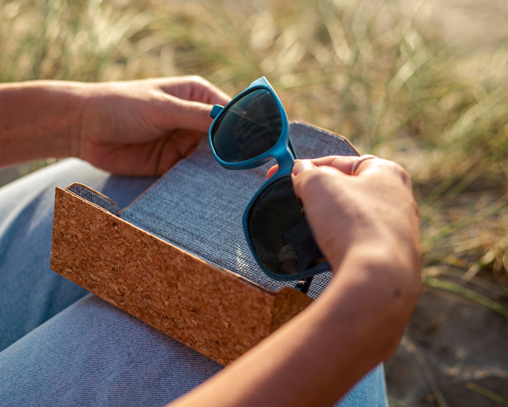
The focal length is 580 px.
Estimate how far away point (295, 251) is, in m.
0.34
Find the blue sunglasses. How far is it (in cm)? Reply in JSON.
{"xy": [276, 195], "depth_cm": 35.4}
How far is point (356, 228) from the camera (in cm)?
28.5
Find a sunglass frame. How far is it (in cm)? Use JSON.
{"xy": [283, 171], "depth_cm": 35.6}
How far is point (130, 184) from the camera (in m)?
0.47
